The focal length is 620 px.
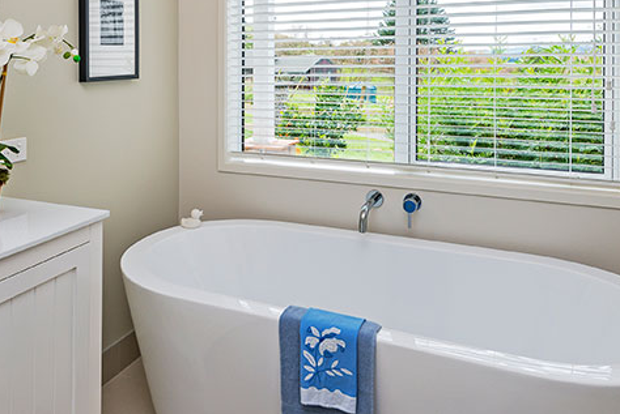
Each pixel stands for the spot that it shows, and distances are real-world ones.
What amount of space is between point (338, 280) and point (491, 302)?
0.62 m

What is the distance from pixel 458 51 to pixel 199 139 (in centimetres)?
132

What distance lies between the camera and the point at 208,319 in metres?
1.97

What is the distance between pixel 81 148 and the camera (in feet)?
8.07

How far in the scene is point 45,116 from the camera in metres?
2.25

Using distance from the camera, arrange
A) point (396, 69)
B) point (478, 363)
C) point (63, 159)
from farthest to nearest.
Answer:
point (396, 69) → point (63, 159) → point (478, 363)

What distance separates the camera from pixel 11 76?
2.08 meters

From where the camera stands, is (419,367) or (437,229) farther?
(437,229)

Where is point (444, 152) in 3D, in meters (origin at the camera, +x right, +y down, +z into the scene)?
(0.59, -0.25, 2.80)

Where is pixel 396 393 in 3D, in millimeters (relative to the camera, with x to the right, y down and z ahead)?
(233, 511, 1794)

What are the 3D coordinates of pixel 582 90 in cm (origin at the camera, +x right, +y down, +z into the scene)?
(106, -46, 252)

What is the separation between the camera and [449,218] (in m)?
2.74

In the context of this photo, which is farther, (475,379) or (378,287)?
(378,287)

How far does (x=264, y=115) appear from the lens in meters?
3.11

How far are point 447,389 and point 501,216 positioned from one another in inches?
43.5

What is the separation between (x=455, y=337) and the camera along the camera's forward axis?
8.50 feet

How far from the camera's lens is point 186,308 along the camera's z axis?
200cm

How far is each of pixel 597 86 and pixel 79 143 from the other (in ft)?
6.77

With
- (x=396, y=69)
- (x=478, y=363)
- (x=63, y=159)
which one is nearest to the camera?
(x=478, y=363)

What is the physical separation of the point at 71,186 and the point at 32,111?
0.37 metres

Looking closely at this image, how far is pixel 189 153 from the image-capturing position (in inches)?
124

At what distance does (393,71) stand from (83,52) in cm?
136
